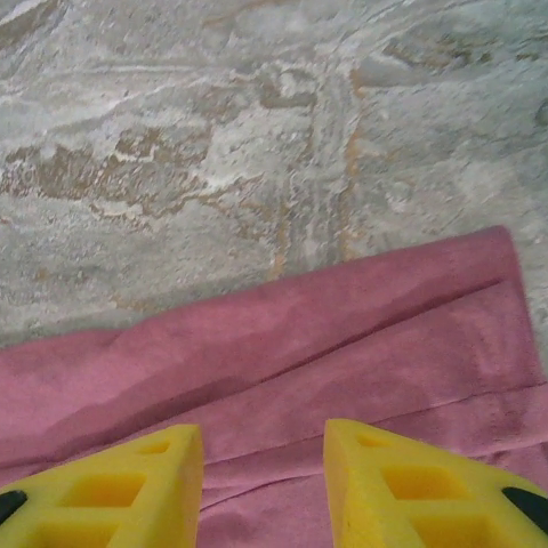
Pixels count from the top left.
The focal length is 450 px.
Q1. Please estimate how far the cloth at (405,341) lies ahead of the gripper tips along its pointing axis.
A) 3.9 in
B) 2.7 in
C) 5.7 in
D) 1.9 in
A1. B) 2.7 in

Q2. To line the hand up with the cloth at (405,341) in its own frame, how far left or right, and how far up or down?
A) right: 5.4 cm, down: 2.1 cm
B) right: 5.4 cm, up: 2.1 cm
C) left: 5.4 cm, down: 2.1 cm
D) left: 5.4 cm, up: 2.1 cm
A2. A) right: 5.4 cm, down: 2.1 cm

